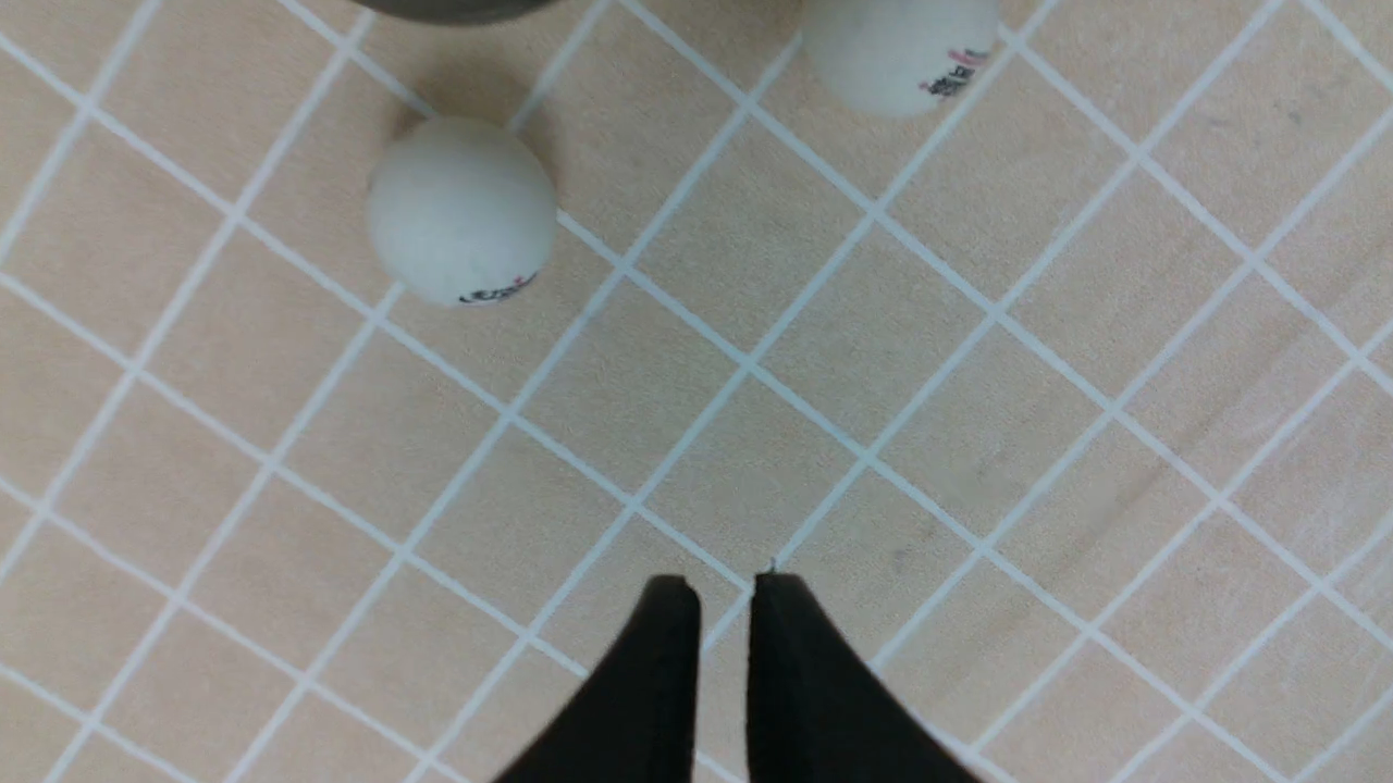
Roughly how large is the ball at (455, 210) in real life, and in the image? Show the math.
Actual size ≈ 3.8 cm
Edge pixels: (367, 210), (555, 210)
Size in the image = 555 − 367 = 188 px
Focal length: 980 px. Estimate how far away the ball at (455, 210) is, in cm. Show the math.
Depth = focal length × actual size ÷ size in the image = 980 × 3.8 ÷ 188 = 19.8 cm
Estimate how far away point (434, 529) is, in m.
0.26
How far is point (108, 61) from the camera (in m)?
0.22
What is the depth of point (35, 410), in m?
0.25
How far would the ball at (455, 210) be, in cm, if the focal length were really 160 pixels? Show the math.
Depth = focal length × actual size ÷ size in the image = 160 × 3.8 ÷ 188 = 3.2 cm
